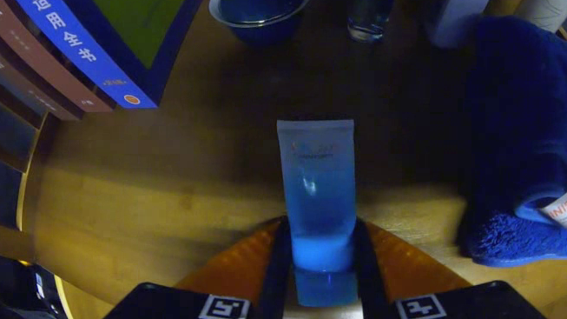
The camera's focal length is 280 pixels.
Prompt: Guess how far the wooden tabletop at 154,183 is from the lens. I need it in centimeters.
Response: Approx. 18.4 cm.

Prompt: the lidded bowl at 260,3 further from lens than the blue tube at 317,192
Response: Yes.

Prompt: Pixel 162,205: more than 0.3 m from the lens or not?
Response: No.

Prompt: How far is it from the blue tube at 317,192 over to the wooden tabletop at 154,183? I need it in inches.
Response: Approx. 4.7 in.

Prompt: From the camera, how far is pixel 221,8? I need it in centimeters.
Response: Approx. 17.1 cm.

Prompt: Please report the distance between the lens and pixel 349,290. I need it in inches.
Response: Approx. 5.2 in.

